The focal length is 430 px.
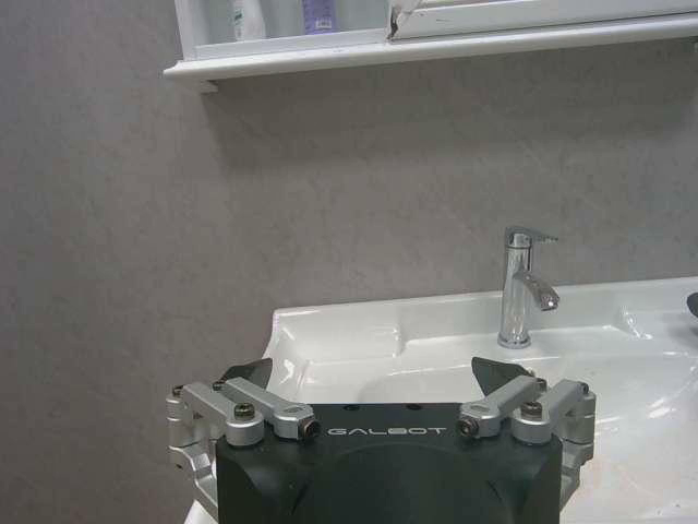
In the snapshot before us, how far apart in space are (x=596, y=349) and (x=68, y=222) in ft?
2.902

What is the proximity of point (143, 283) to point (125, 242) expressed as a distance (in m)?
0.075

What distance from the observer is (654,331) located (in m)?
0.680

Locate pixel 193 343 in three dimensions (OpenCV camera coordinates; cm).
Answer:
(-28.4, 13.6, 77.2)

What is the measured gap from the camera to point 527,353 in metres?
0.668

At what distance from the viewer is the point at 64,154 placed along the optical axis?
69.3cm

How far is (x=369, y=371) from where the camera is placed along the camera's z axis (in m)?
0.651

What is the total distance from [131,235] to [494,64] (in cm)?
64.7

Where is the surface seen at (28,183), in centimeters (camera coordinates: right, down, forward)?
(-53.5, -13.9, 70.6)

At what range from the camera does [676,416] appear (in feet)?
1.923

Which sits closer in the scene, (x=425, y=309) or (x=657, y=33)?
(x=657, y=33)

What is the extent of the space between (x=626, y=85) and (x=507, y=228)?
0.961ft

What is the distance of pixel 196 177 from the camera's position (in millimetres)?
698

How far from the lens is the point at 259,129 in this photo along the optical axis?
677mm

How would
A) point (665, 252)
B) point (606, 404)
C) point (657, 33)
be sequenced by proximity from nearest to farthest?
point (657, 33), point (606, 404), point (665, 252)

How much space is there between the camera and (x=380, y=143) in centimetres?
68.1

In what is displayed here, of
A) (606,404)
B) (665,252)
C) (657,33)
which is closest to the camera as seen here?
(657,33)

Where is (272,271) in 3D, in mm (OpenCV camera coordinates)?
(-135, 6, 735)

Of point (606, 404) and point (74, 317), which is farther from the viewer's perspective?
point (74, 317)

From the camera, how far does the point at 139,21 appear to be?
642 mm

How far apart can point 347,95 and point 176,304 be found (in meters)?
0.456

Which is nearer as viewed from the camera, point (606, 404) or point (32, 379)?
point (606, 404)

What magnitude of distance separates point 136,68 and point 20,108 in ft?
0.667
